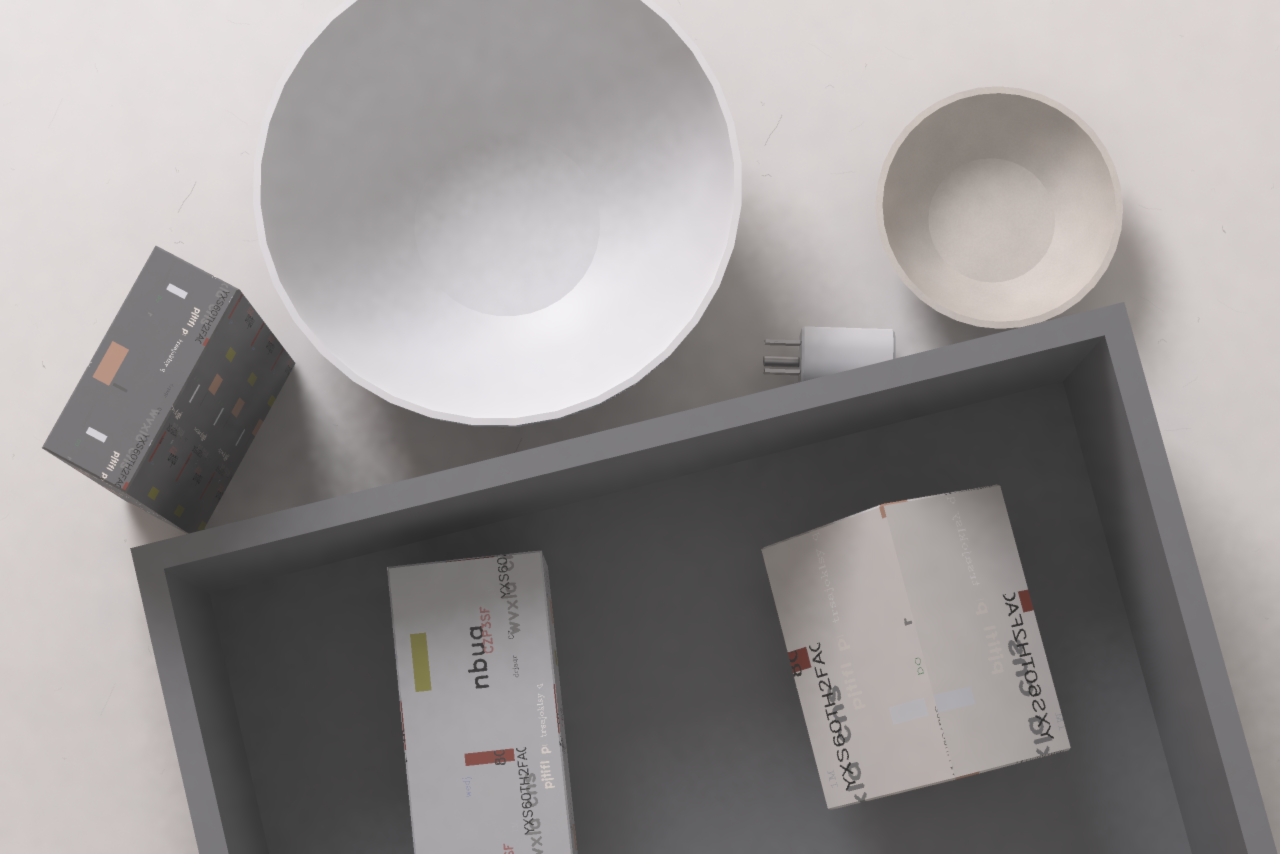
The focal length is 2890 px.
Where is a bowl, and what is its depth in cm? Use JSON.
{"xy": [497, 200], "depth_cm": 125.9}
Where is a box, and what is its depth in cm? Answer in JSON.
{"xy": [914, 645], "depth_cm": 113.3}
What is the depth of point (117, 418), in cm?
107.5
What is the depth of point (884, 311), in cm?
125.5
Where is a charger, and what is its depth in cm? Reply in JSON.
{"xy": [832, 351], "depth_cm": 122.0}
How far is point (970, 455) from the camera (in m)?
1.243
